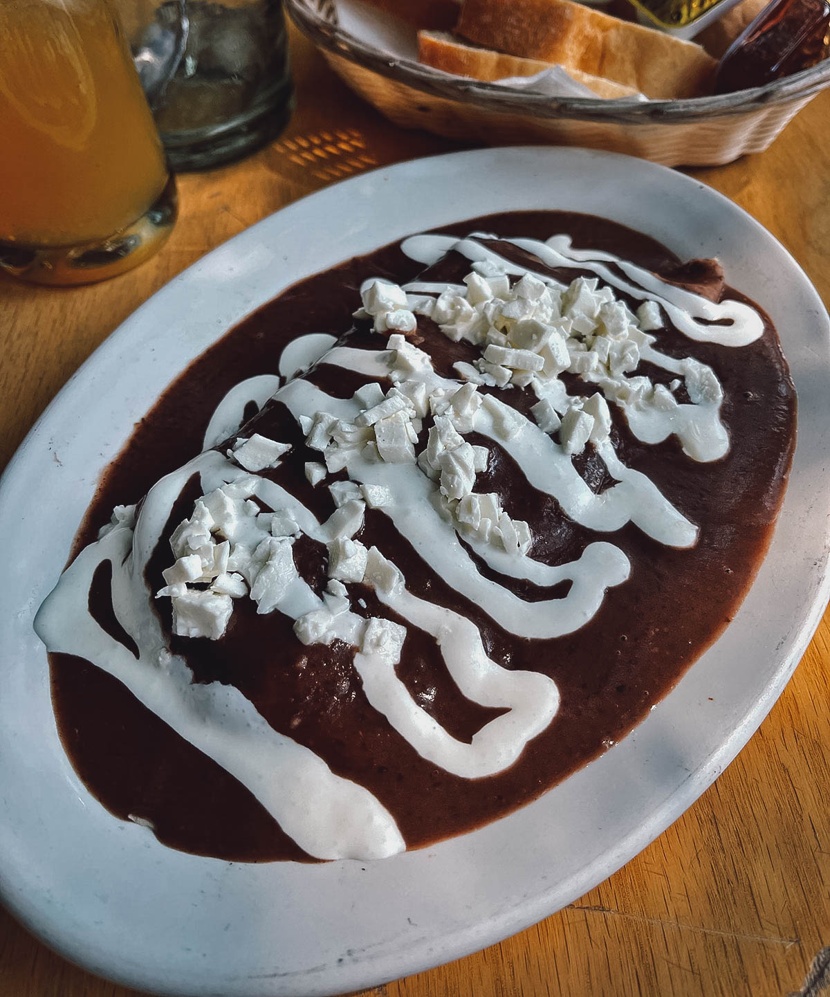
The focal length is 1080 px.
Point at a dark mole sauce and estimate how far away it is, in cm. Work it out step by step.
Location: (330, 680)
Opposite edges: (71, 750), (793, 411)
Size in the image = √((793 − 71)² + (750 − 411)²) = 798 px
Actual size ≈ 21.0 cm
Depth = focal length × actual size / size in the image = 1080 × 21.0 / 798 = 28.4 cm
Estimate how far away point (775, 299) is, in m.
0.35
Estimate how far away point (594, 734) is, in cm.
27.3
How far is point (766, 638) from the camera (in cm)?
27.8
